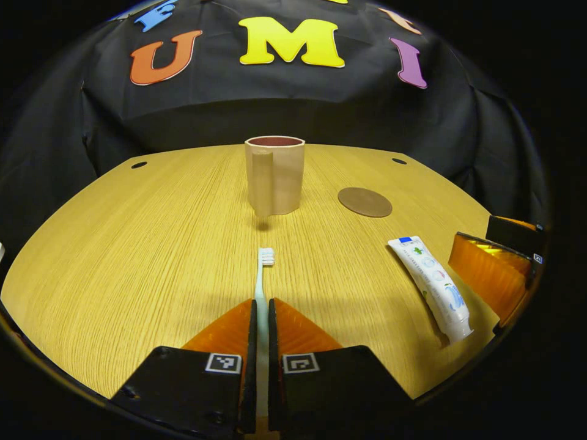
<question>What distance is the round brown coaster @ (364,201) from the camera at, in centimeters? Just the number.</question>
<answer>30.5</answer>
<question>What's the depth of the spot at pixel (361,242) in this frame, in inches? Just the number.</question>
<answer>8.9</answer>
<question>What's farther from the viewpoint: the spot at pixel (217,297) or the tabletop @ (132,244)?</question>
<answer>tabletop @ (132,244)</answer>
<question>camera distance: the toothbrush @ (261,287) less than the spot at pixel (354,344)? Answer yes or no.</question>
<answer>no</answer>
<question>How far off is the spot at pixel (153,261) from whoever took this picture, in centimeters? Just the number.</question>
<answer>16.8</answer>
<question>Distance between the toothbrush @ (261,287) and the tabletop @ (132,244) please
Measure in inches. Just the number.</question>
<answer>6.9</answer>
